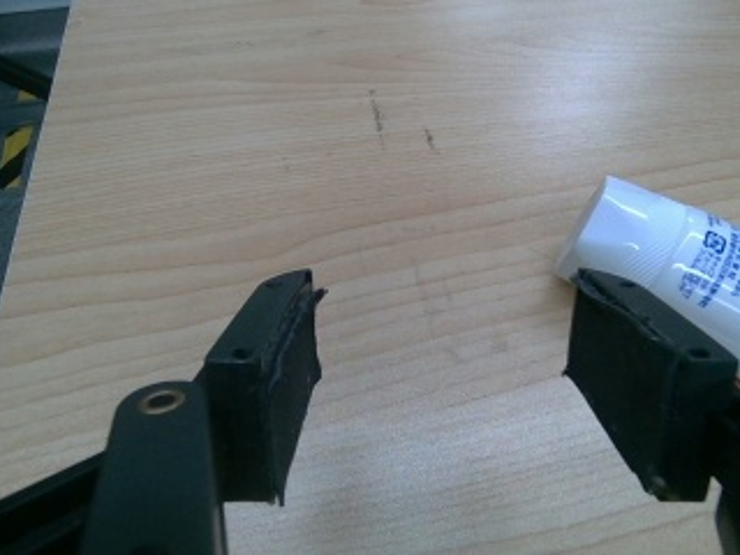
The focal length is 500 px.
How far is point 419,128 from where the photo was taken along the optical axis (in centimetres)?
22.7

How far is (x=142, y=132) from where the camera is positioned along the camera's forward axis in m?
0.231

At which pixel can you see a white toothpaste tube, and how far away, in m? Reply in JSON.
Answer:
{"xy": [734, 271], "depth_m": 0.137}

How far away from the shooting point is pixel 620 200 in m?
0.148

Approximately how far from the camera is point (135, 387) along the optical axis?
164 millimetres

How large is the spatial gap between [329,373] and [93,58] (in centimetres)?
21.9

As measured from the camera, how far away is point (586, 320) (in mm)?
95

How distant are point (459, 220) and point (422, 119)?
6.2 centimetres

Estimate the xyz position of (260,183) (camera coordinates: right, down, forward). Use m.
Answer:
(-0.046, -0.039, 0.211)

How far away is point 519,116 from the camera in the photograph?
230mm

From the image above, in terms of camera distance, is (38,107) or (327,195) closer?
(327,195)

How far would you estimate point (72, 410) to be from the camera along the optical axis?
0.526 ft

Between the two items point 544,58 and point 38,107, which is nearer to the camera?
point 544,58

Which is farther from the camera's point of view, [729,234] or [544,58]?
[544,58]

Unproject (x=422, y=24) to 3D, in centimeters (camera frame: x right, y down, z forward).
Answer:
(2.9, -13.9, 27.4)

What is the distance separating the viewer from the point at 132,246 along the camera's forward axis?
19.6 cm

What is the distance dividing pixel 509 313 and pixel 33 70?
1.476 metres

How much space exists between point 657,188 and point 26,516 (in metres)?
0.225
